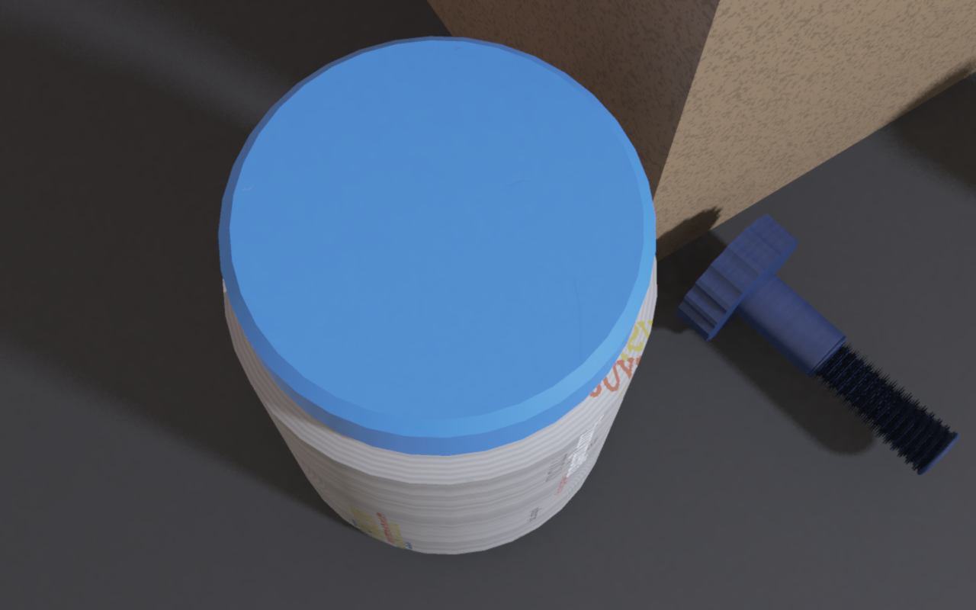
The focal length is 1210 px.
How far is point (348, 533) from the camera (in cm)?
25.4
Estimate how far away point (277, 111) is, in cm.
18.1
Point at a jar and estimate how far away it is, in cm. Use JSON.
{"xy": [440, 285], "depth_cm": 17.2}
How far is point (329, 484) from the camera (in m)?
0.213
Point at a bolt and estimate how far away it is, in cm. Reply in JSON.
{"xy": [807, 339], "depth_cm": 24.9}
